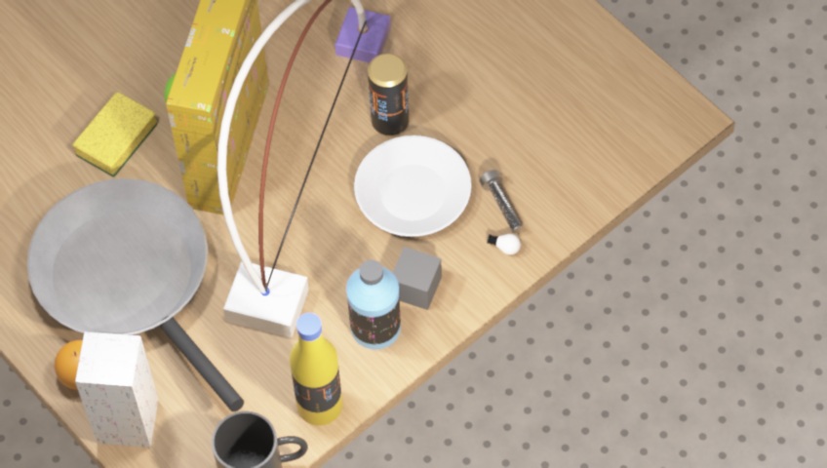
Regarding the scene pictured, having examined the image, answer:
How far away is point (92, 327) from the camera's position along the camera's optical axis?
2963mm

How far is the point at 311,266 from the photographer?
300.5 centimetres

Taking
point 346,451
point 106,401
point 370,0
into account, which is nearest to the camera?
point 106,401

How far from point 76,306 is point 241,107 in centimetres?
34.4

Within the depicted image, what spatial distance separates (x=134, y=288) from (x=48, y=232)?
0.139m

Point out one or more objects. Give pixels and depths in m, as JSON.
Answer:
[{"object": "bolt", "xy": [501, 200], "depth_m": 3.025}, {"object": "can", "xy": [388, 94], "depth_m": 3.005}]

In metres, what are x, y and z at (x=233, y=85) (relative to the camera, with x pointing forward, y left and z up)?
(2.849, 0.229, 0.189)

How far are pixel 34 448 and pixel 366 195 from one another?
100.5 cm

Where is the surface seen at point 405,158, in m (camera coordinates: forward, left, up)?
(3.075, 0.011, 0.104)

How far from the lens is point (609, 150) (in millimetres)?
3084

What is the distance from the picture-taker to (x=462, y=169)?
10.007 feet

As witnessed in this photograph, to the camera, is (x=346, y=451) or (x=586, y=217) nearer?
(x=586, y=217)

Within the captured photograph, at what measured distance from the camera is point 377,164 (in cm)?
306.5

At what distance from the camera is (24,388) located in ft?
12.500

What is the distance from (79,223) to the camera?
119.56 inches

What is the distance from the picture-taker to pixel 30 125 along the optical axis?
3.124 metres

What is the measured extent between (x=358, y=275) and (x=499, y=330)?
1.030 metres

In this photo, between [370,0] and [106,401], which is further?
[370,0]
